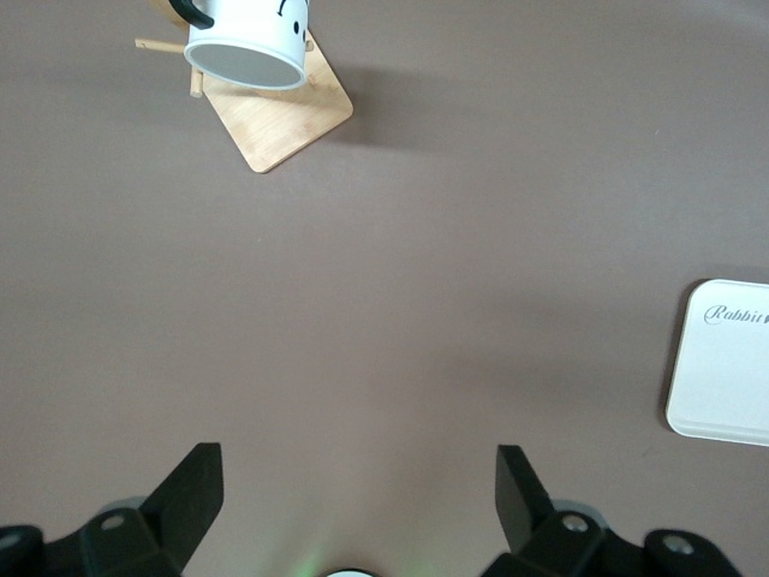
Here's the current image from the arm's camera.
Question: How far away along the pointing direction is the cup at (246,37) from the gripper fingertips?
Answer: approx. 179 millimeters

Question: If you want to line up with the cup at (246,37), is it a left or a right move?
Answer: left

